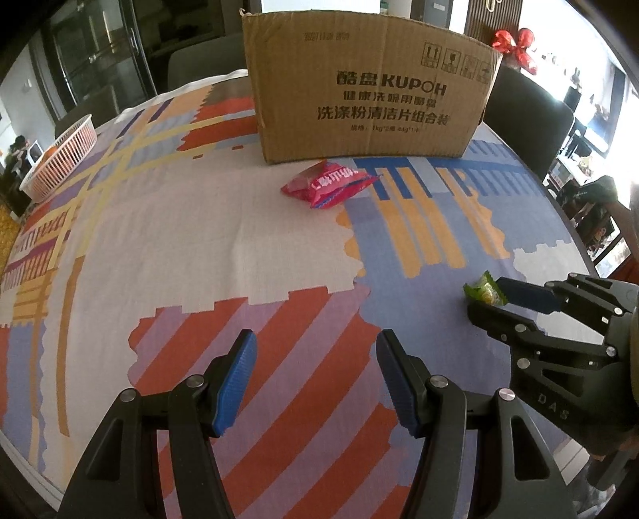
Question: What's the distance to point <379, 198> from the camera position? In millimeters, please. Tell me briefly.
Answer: Close to 201 millimeters.

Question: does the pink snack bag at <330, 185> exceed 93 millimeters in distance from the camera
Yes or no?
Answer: Yes.

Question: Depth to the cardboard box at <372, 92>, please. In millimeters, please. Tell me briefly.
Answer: Looks like 162 millimeters.

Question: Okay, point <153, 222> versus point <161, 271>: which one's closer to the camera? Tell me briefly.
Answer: Point <161, 271>, I think.

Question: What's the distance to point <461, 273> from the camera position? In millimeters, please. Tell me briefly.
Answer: Depth: 165 millimeters.

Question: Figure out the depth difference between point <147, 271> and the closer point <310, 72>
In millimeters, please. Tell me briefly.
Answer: by 28 millimeters

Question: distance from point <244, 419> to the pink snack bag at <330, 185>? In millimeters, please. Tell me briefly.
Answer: Roughly 159 millimeters.

